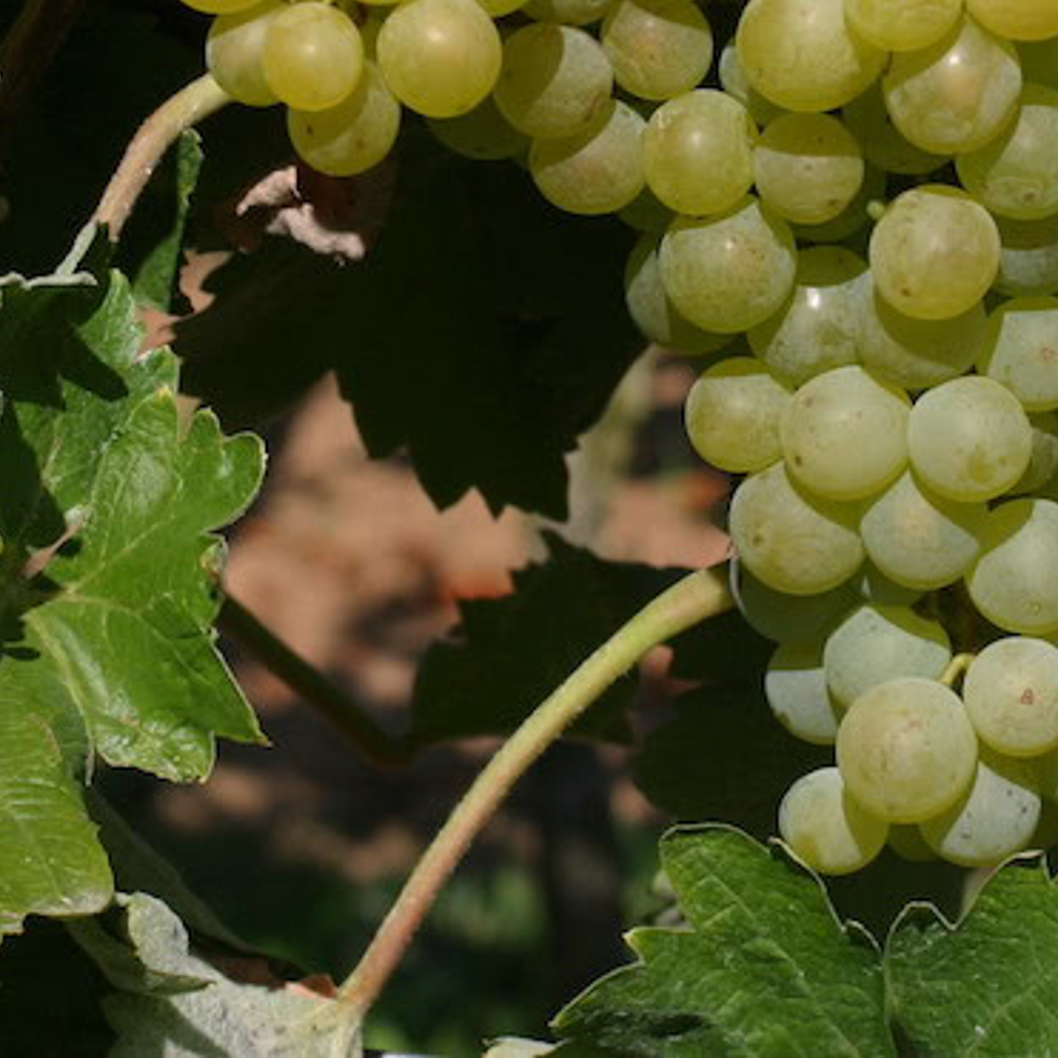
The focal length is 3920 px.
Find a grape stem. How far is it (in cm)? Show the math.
Position in the image: (514, 762)
Opposite edges: (337, 996), (708, 568)
Size in pixels = √((708 − 337)² + (996 − 568)²) = 566 px
Actual size ≈ 6.7 cm
Depth = focal length × actual size / size in pixels = 3920 × 6.7 / 566 = 46.4 cm
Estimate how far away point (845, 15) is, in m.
0.42
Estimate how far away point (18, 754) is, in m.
0.46
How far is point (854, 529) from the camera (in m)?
0.44
